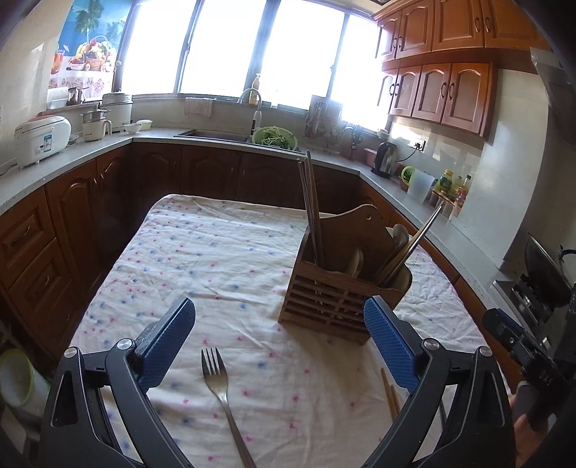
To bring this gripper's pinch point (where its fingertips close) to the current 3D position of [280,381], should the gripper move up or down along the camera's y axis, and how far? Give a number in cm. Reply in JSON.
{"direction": "down", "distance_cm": 14.1}

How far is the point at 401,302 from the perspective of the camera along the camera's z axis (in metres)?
0.391

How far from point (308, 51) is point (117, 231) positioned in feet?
6.659

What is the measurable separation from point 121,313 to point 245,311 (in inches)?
7.39

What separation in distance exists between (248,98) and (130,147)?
3.059 feet

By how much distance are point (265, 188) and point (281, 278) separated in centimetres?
97.5

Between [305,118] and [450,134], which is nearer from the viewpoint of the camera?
[450,134]

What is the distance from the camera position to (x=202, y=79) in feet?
4.927

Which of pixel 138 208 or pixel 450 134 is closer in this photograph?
pixel 450 134

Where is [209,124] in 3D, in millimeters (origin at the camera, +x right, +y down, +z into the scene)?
(-526, -879, 1527)

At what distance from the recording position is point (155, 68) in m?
1.350

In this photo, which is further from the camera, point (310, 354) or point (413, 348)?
point (310, 354)

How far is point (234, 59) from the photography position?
142.7 centimetres

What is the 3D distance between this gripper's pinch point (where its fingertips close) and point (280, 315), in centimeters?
19.0

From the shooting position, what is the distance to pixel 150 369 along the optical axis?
6.1cm

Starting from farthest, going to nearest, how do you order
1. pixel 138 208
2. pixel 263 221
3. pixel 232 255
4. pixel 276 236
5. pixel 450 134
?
pixel 138 208 > pixel 450 134 > pixel 263 221 > pixel 276 236 > pixel 232 255

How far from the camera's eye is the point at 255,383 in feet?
0.723

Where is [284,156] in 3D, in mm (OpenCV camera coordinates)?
(43, -452, 1196)

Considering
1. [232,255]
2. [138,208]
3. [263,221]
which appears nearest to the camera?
[232,255]

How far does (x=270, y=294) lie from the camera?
1.162 feet

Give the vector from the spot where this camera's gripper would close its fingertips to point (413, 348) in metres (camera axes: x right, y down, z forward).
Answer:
(0.051, 0.007, -0.067)

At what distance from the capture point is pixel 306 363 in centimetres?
25.6

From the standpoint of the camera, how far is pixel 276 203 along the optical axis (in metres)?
1.349

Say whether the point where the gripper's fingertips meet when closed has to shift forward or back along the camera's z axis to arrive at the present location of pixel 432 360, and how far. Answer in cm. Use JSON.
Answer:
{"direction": "back", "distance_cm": 7.6}

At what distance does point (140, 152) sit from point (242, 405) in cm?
138.4

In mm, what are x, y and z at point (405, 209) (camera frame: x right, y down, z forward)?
(536, -113, 812)

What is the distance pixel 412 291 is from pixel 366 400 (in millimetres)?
300
